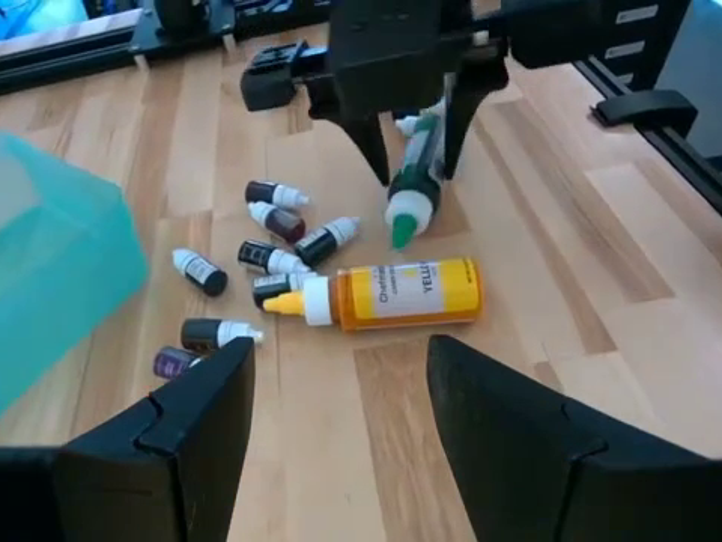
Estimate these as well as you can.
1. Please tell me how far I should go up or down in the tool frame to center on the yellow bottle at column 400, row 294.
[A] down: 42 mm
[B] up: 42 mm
[A] down: 42 mm
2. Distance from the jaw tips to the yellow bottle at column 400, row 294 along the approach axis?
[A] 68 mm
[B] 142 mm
[B] 142 mm
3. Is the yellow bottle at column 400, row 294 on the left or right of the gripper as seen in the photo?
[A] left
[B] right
[B] right
